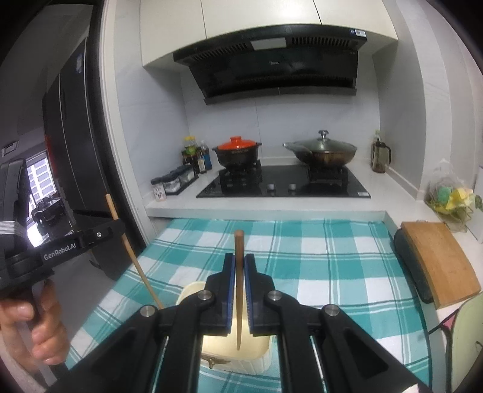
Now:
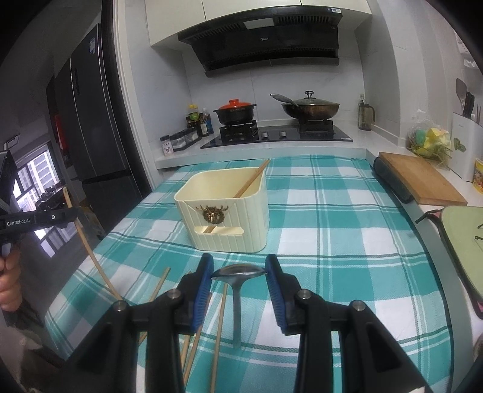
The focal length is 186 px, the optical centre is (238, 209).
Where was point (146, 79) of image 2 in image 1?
[136, 109]
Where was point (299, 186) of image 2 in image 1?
[310, 275]
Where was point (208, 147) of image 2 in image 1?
[206, 196]
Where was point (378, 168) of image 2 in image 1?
[398, 244]
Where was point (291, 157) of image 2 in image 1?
[301, 222]
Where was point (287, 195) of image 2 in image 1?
[297, 289]
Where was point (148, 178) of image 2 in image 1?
[138, 227]
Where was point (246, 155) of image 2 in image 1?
[249, 215]
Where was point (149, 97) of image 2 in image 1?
[139, 130]
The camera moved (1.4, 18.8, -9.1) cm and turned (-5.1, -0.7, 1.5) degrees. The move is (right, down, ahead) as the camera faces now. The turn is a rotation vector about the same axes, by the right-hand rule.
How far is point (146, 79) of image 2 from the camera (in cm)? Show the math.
Match in image 1: (136, 109)
Lens distortion: too large to triangulate
Depth by eye ≈ 74.6 cm
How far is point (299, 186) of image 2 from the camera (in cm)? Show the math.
Match in image 1: (310, 275)
Lens distortion: too large to triangulate
Depth by eye ≈ 52.7 cm
